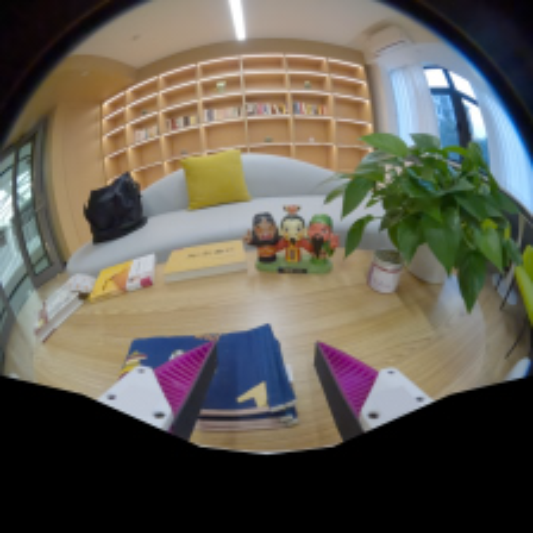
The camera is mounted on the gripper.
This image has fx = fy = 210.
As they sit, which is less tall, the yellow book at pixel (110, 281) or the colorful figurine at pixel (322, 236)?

yellow book

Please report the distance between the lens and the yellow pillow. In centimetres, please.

120.9

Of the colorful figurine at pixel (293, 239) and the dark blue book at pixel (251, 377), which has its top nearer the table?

dark blue book

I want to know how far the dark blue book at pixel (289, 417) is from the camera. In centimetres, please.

19.2

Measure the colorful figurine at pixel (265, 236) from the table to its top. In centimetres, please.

11.6

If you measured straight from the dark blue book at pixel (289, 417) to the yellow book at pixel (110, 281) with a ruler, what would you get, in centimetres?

52.6

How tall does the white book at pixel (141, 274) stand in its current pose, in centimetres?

2.1

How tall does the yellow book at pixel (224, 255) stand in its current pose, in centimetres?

2.6

